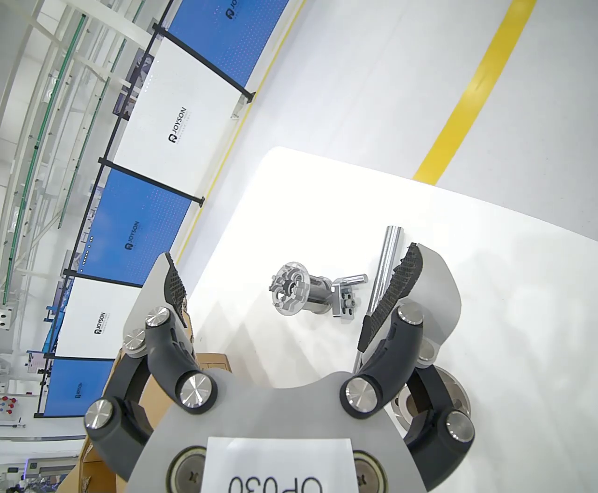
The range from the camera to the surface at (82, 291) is 2.67 m.
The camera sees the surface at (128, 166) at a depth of 2.36 m.
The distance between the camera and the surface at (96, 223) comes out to 2.46 m.
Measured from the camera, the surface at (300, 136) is 1.59 m away.
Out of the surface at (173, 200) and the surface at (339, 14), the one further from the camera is the surface at (173, 200).
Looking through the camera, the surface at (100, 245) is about 2.56 m away.
